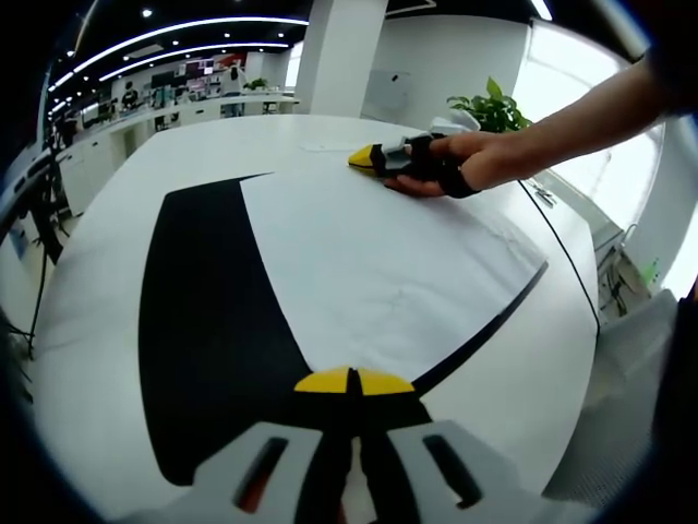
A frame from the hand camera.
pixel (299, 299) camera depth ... 15.3 cm
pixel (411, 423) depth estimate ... 6.3 cm
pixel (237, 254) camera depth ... 17.5 cm
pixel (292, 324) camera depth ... 13.9 cm
